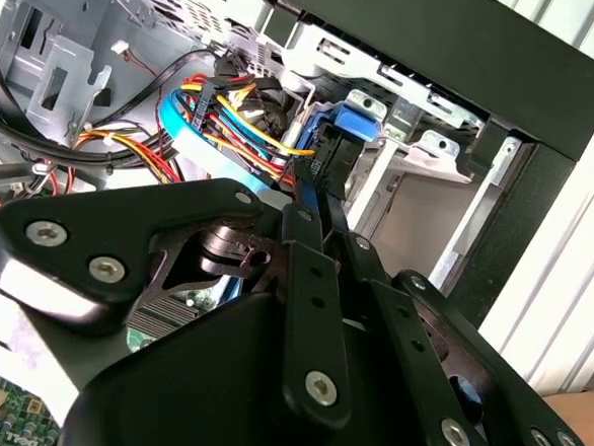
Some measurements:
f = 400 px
> How much farther off is pixel (316, 297) than pixel (88, 288)? Answer in centimetres.
2.3 cm
> Which one is closer up, pixel (309, 367) or pixel (405, 137)?
pixel (309, 367)
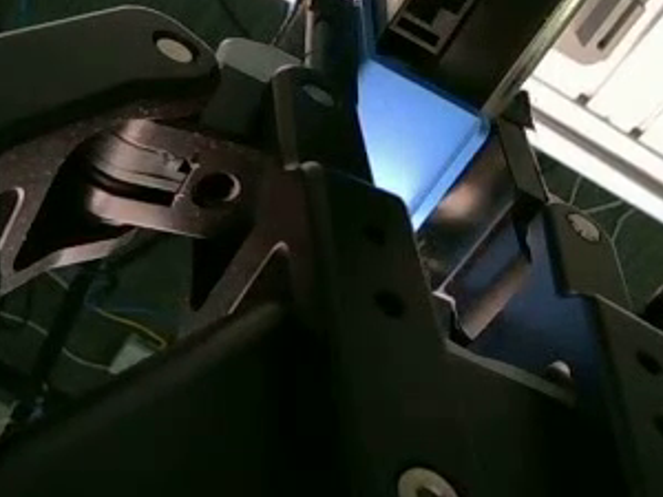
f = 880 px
> How much farther off is pixel (405, 85) than pixel (619, 449)? Answer in centimetres.
4.9 cm
> Which one is closer up, pixel (228, 345) or pixel (443, 224)?
pixel (228, 345)
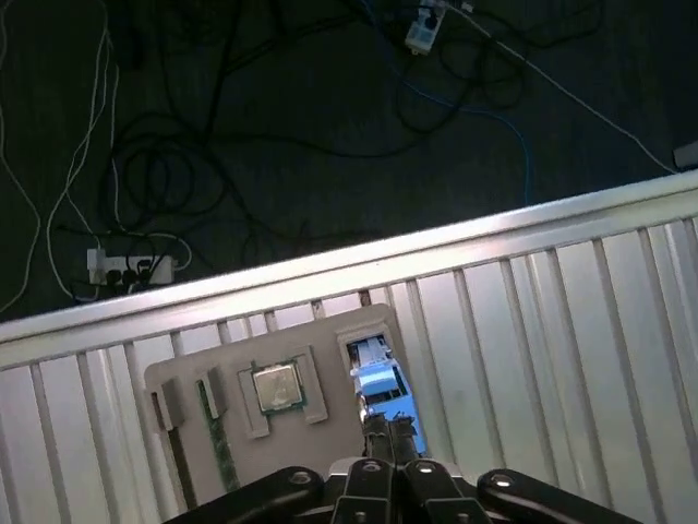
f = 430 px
> How much farther off is pixel (410, 60) than pixel (320, 423)? Answer in centimetres.
84.6 cm
> Which one is closer up, pixel (508, 43) or pixel (322, 361)?
pixel (322, 361)
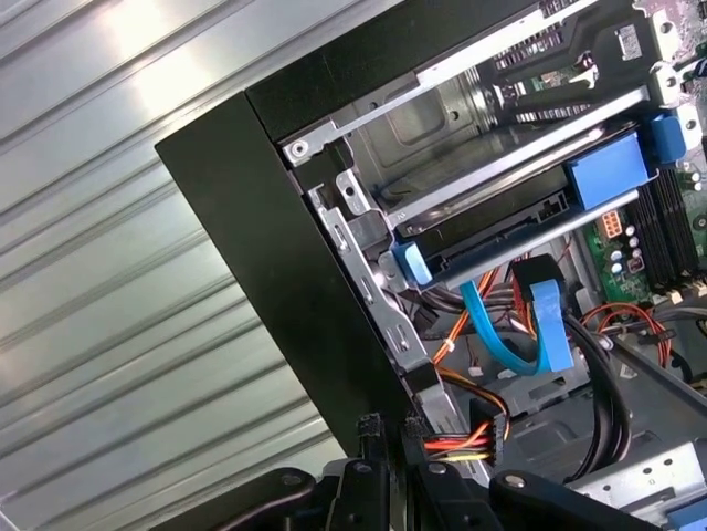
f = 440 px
> How much farther off is pixel (52, 428) than pixel (518, 397)? Answer in centimetres.
5.7 cm
> Which one is closer up, pixel (671, 49) or pixel (72, 381)?
pixel (671, 49)
